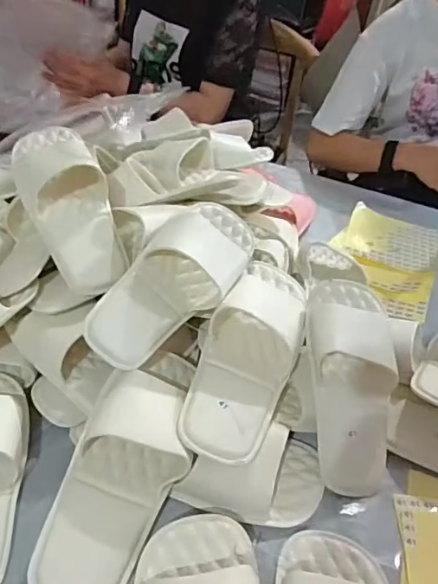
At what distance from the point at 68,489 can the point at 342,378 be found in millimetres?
309

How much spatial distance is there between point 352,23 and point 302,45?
0.133 meters

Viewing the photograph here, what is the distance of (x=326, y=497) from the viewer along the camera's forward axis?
0.517 metres

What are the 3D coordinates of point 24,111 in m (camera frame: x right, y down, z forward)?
(-0.412, -0.380, 1.078)

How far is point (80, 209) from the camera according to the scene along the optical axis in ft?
1.927

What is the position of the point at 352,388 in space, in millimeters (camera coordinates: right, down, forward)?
(147, 107, 555)

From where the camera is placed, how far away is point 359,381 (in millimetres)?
556

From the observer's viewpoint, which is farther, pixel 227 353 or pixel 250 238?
pixel 250 238

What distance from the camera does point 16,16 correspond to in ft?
3.063

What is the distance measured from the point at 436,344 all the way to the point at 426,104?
22.34 inches

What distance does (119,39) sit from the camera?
130.3cm

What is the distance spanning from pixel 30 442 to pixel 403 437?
1.368ft

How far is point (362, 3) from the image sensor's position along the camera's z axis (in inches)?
51.43

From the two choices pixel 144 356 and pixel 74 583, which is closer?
pixel 74 583

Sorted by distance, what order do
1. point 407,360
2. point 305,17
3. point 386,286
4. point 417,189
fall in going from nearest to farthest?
point 407,360
point 386,286
point 417,189
point 305,17

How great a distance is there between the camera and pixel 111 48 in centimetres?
132.3

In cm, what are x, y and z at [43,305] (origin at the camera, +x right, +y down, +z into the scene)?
(-19.5, 1.6, 55.2)

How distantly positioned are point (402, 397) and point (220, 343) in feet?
0.793

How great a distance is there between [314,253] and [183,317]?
0.302 meters

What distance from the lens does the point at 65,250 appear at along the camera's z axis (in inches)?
21.92

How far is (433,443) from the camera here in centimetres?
58.0

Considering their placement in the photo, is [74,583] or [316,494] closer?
[74,583]

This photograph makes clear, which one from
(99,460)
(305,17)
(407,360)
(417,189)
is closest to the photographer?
(99,460)
